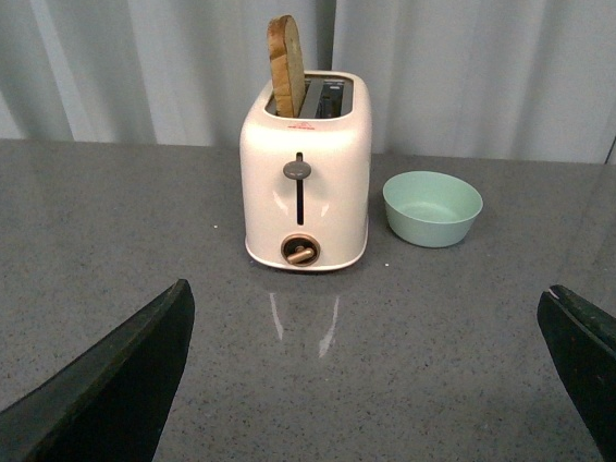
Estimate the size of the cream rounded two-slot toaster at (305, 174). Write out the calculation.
Actual size ≈ 19.0 cm
Edge pixels: (305, 95), (305, 269)
Apparent size = 269 − 95 = 174 px
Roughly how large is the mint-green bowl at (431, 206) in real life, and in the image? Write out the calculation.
Actual size ≈ 11.2 cm
Edge pixels: (386, 209), (480, 209)
Apparent size = 480 − 386 = 94 px
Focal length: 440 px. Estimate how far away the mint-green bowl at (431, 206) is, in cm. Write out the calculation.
Depth = focal length × actual size / apparent size = 440 × 11.2 / 94 = 52.4 cm
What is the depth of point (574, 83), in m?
0.648
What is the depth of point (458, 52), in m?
0.628
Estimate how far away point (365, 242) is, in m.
0.475
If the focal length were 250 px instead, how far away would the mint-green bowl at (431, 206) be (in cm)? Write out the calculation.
Depth = focal length × actual size / apparent size = 250 × 11.2 / 94 = 29.8 cm
